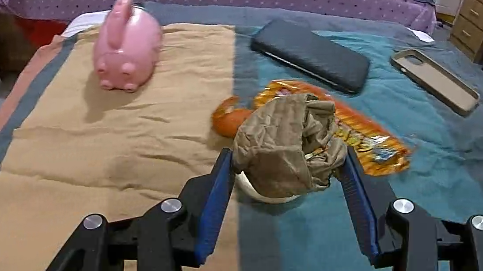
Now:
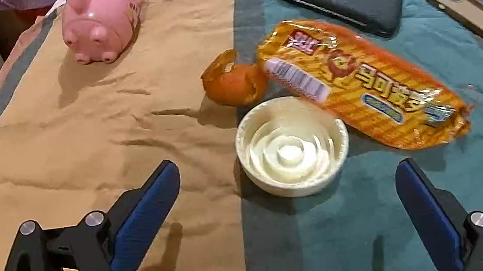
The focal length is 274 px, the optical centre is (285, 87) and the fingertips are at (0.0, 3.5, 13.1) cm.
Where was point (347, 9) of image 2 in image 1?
[323, 70]
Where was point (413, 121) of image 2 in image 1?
[364, 158]
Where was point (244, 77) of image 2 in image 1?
[243, 118]
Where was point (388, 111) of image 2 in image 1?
[346, 149]
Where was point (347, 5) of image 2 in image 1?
[324, 67]
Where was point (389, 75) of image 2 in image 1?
[348, 124]
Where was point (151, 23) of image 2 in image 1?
[166, 64]
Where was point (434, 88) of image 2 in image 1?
[382, 136]
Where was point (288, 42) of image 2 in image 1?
[276, 95]
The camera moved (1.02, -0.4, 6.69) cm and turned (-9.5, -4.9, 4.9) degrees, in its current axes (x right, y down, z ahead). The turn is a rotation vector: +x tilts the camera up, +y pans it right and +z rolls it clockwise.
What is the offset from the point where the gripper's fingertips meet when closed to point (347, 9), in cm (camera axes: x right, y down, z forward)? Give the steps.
Same point in image 1: (323, 70)
Lens distortion: small
With the camera's turn undone = (323, 70) rotated by (9.5, 4.9, -4.9) degrees = (345, 18)
Disparity in y = 18 - 9 = 9 px, too small to triangulate
Estimated depth ≈ 24.8 cm
Right of the camera ≈ 5.9 cm
Down from the camera ≈ -7.5 cm
From the fingertips = (right, down, depth) - fingertips = (5.9, -7.5, 24.8) - (0.0, 3.5, 13.1) = (5.9, -11.0, 11.7) cm
Between the fingers? no
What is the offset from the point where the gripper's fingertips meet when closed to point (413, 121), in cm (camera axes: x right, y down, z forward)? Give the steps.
Same point in image 1: (364, 158)
Lens distortion: too large to triangulate
Estimated depth ≈ 16.1 cm
Right of the camera ≈ 8.2 cm
Down from the camera ≈ 2.2 cm
From the fingertips = (right, down, depth) - fingertips = (8.2, 2.2, 16.1) - (0.0, 3.5, 13.1) = (8.2, -1.3, 3.0) cm
Between the fingers? no
